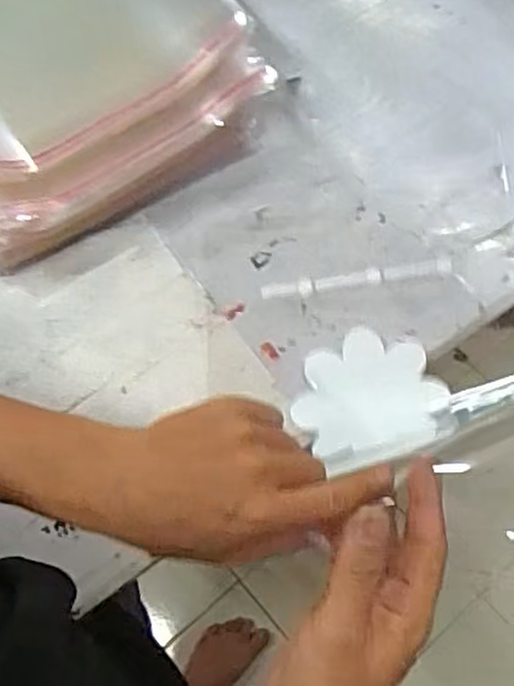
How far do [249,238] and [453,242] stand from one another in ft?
0.559

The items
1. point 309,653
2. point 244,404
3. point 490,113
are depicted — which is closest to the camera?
point 309,653

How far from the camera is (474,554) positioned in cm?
125.1

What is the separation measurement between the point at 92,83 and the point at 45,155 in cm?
11.8

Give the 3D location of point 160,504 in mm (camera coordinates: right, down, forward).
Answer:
(-47, 81, 360)

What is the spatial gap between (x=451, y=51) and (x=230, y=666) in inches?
40.58

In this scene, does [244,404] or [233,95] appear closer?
[244,404]

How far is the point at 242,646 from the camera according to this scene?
1.250 metres

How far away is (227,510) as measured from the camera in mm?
350

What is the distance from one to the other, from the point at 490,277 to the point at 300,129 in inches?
8.58

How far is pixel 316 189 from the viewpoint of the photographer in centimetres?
62.7

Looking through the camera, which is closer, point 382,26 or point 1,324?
point 1,324

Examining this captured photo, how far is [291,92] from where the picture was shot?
66.6 centimetres

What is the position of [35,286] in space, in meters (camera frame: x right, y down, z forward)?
(-0.187, -0.048, 0.625)

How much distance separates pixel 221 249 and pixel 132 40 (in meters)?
0.216

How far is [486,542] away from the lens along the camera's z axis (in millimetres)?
1246

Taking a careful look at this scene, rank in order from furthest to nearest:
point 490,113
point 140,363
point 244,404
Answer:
point 490,113 > point 140,363 > point 244,404

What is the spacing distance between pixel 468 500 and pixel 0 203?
964 mm

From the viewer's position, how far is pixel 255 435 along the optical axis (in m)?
0.371

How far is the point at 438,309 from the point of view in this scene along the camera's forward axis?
573 millimetres

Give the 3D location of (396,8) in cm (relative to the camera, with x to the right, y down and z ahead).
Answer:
(13.8, -32.6, 70.4)

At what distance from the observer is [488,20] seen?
27.10 inches

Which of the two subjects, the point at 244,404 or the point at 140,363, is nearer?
the point at 244,404
